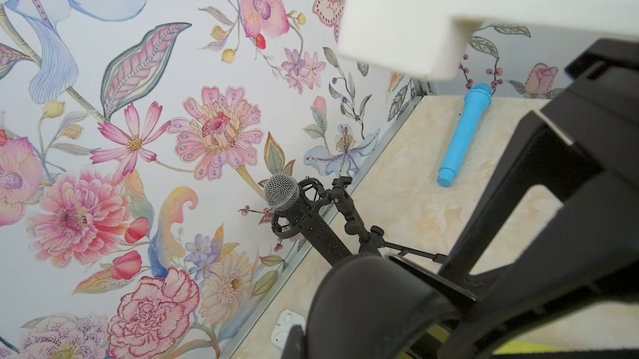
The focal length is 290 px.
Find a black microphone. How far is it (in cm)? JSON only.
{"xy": [288, 202], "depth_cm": 39.5}
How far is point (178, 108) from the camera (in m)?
0.424
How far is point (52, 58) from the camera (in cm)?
33.1
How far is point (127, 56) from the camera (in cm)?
37.3
